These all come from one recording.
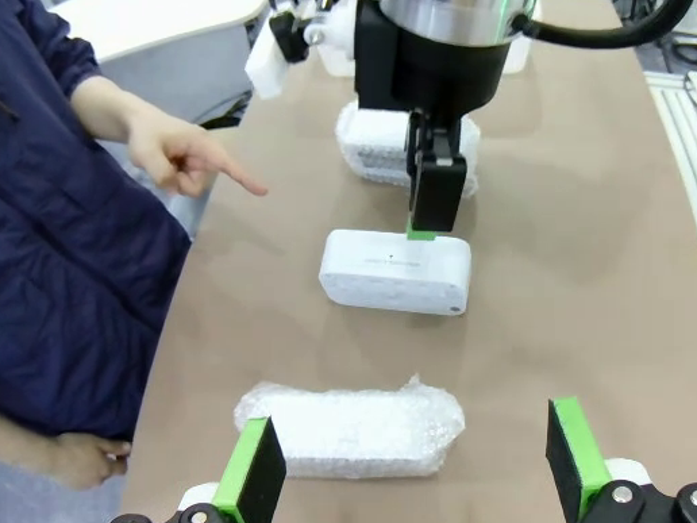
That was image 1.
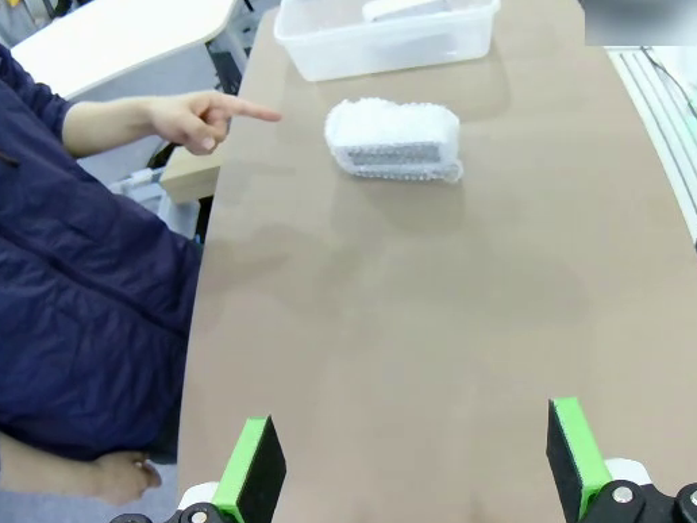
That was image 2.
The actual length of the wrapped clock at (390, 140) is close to 16 cm.
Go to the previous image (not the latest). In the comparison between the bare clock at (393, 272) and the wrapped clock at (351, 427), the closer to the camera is the wrapped clock.
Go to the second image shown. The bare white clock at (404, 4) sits 67 cm from the camera.
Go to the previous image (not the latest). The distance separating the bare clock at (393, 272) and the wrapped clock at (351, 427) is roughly 14 cm.
